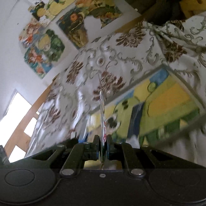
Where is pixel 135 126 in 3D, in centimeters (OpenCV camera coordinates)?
(8.1, 6.0, 29.0)

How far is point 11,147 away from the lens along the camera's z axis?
1.617 ft

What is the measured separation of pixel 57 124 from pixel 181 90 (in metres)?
0.563

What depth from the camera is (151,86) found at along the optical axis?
35.7cm

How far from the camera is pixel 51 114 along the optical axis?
0.654m

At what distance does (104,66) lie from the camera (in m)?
0.586

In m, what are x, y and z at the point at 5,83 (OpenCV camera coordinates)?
(-1.426, -0.309, 1.284)

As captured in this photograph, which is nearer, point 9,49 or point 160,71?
point 160,71

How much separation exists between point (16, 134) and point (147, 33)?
938mm

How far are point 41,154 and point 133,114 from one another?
293mm

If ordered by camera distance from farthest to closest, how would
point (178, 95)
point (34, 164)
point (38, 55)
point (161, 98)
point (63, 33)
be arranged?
point (38, 55)
point (63, 33)
point (161, 98)
point (178, 95)
point (34, 164)

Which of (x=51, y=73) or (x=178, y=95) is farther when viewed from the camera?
(x=51, y=73)

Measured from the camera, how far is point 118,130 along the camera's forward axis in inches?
13.10

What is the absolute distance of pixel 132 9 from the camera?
0.768 m

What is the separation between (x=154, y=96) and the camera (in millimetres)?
320

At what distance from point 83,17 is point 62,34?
0.850 feet

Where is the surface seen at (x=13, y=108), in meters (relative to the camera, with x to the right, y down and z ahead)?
(-1.494, 0.066, 1.560)

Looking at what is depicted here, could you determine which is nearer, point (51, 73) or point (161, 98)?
point (161, 98)

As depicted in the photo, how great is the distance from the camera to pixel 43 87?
4.264 feet

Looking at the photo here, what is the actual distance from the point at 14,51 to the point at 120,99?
1.411 m

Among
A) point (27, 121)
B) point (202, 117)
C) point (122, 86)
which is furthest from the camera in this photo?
point (27, 121)

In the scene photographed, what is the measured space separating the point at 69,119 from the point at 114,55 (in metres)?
0.390

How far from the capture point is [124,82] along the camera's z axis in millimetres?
492
